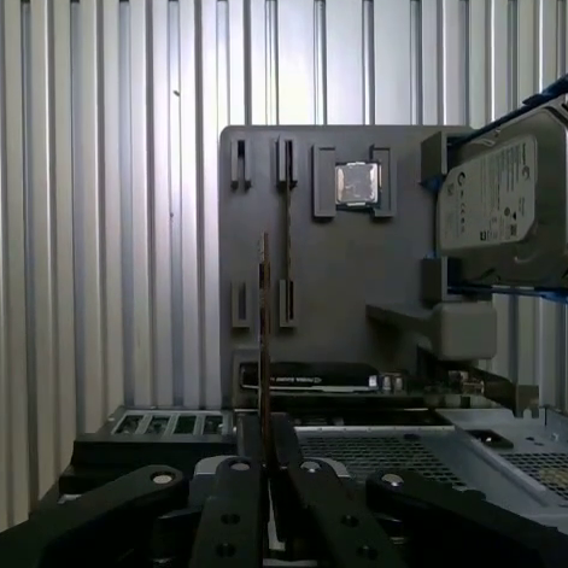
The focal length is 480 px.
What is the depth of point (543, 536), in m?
0.09
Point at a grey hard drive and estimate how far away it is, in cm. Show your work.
Position in the image: (515, 229)
Endpoints: (519, 286), (524, 114)
Size in the image = sqrt((524 - 519)^2 + (286 - 114)^2) = 172 px
True size: about 9.8 cm
Distance from the camera = focal length * true size / size in the image = 480 * 9.8 / 172 = 27.3 cm
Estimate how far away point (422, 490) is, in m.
0.11
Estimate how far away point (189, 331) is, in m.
0.39
